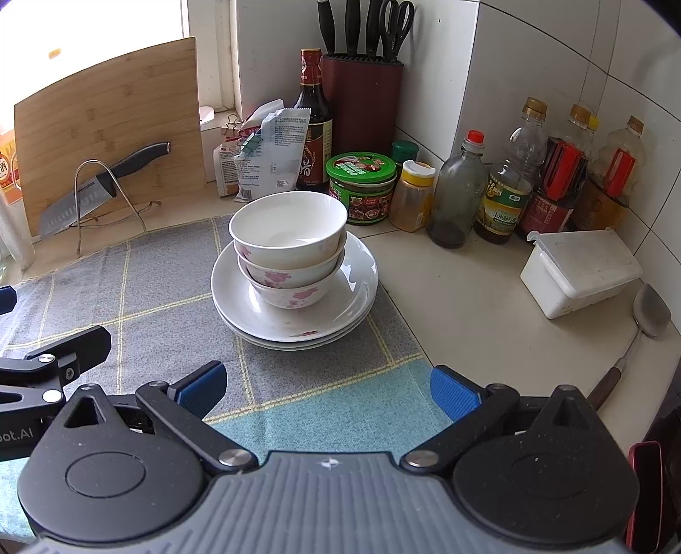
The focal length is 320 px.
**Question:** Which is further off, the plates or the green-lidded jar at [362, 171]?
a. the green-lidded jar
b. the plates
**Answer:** a

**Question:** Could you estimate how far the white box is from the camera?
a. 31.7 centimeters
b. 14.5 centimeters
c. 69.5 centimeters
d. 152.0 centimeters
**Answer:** a

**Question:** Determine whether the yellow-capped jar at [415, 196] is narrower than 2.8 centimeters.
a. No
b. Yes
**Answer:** a

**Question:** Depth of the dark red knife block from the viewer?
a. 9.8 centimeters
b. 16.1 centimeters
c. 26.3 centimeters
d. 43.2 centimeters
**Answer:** d

